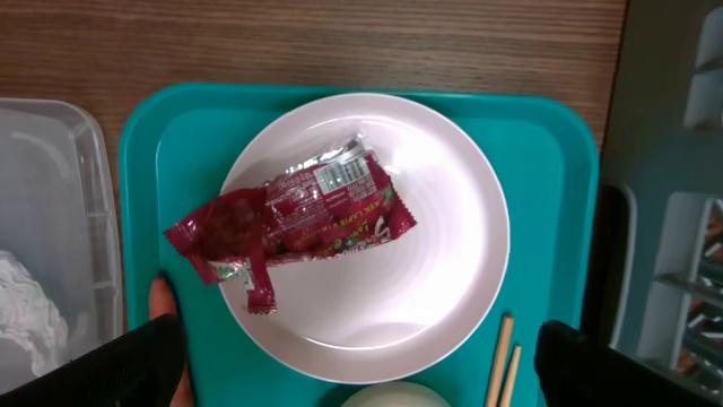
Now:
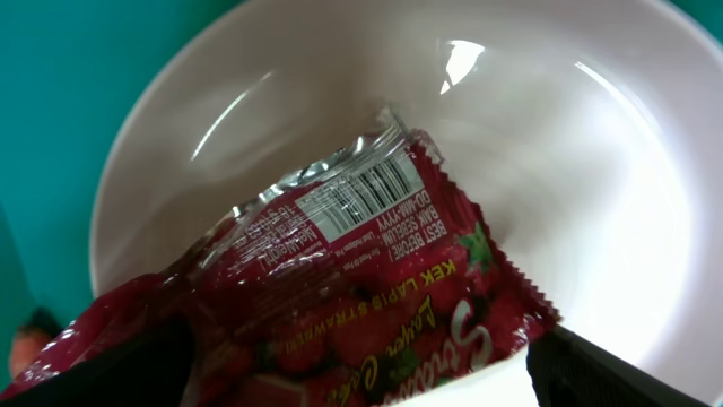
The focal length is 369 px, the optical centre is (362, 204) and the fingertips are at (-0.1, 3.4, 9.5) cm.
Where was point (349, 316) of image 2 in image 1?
[328, 228]
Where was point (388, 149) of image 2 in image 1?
[356, 155]
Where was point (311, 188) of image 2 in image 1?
[321, 166]
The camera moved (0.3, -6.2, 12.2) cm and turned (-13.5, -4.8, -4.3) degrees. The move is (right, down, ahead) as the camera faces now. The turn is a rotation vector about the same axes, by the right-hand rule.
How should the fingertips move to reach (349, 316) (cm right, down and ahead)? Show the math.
Match in image 1: (328, 228)
Lens distortion: small
With the camera's turn undone = (328, 228) rotated by (13.5, 4.8, 4.3) degrees = (360, 139)
Disparity in y = 139 - 316 = -177 px
Pixels from centre = 139 - 204 = -65 px
Depth = (focal length * move down - pixels from centre * move ahead) / disparity = (369 * (-6.2) - (-65) * 12.2) / (-177) = (-2287.8 - (-793)) / (-177) = -1494.8 / (-177) = 8.4 cm
Right of the camera = (x - centre x) * depth / focal length = (349 - 362) * 8.4 / 369 = -0.3 cm
Down from the camera = (y - centre y) * depth / focal length = (316 - 204) * 8.4 / 369 = 2.5 cm
Offset = (right, down, depth) - fingertips = (-0.3, 2.5, 8.4) - (-0.1, 3.4, 9.5) = (-0.2, -0.9, -1.1) cm
Between the fingers? maybe
